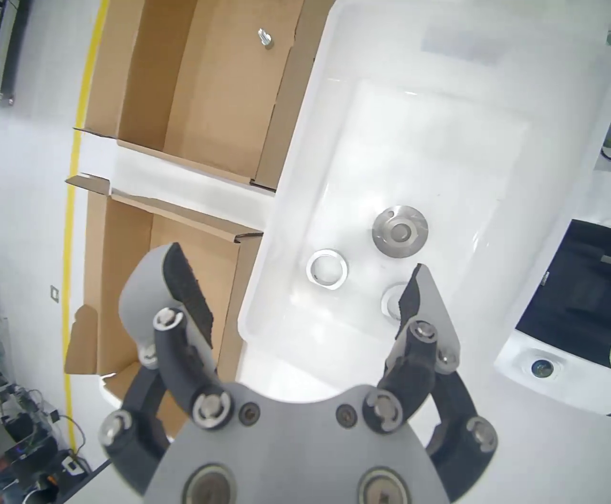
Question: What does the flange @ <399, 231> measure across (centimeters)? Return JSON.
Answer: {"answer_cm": 5.6}

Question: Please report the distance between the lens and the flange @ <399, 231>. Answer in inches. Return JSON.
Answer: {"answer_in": 9.0}

